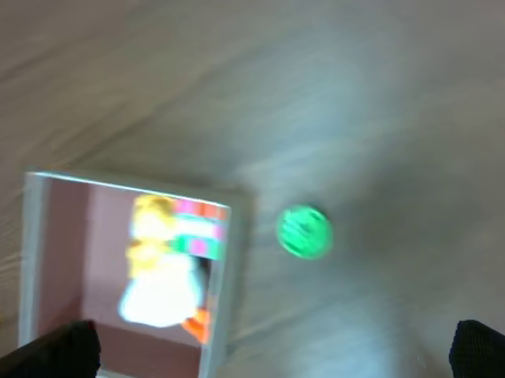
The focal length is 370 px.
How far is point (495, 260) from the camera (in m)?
0.368
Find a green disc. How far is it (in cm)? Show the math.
Location: (303, 228)
Edges: (278, 231), (332, 231)
Size in the image = 332 - 278 = 54 px
Physical size ≈ 5.4 cm
Depth = focal length · physical size / size in the image = 370 · 5.4 / 54 = 37.0 cm
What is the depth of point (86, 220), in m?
0.436
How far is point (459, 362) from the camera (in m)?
0.091
